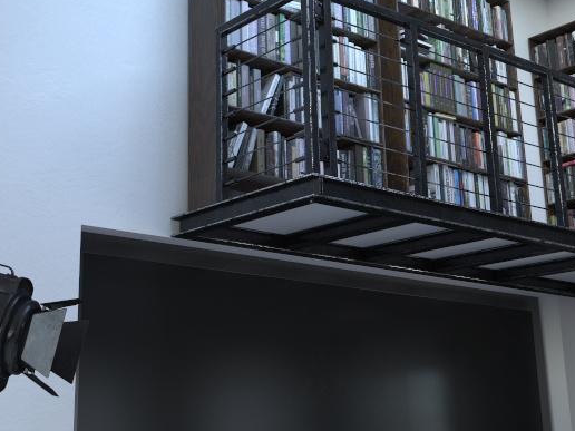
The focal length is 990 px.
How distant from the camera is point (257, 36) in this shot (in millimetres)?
4682

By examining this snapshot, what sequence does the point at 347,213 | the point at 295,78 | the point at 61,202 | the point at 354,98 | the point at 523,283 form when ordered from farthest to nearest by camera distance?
the point at 523,283
the point at 354,98
the point at 295,78
the point at 347,213
the point at 61,202

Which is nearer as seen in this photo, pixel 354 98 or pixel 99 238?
pixel 99 238

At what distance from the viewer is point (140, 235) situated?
440 centimetres

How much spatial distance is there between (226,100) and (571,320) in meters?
3.09

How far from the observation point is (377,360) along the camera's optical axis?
535cm

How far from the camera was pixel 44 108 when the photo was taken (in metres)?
4.13

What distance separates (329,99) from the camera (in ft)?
13.0

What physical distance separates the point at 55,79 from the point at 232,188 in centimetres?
101

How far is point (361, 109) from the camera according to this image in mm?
5109

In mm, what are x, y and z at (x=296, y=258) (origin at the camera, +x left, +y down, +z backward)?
(-45, 216, -5007)

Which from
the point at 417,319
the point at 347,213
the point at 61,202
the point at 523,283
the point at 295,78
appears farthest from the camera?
the point at 523,283

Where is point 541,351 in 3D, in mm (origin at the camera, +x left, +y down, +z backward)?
(-1552, 829, -6314)

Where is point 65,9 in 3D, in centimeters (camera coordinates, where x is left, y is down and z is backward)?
(99, -92, -429)

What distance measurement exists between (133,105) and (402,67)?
1.63 metres

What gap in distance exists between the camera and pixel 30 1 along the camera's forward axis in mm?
4180

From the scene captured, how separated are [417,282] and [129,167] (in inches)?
79.6

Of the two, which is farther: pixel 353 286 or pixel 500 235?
pixel 353 286

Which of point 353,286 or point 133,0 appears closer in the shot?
point 133,0

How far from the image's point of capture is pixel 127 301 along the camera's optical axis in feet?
14.4

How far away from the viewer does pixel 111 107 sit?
4368 mm

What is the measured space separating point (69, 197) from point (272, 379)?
4.60ft

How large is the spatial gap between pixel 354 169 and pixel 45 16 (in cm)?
171
